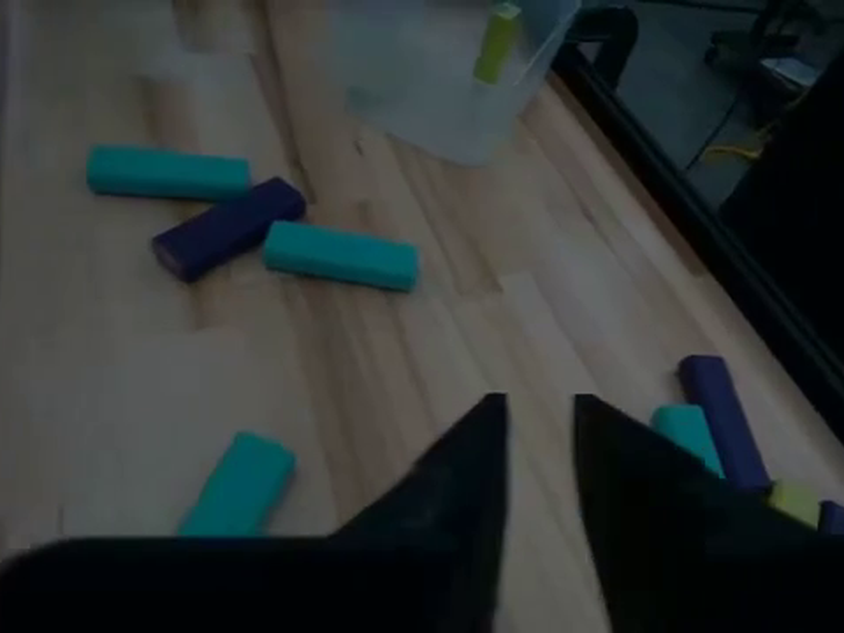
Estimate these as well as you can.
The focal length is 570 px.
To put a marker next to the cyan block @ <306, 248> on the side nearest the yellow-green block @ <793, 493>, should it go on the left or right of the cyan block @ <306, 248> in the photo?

right

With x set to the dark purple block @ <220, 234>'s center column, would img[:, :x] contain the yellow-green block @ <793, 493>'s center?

no

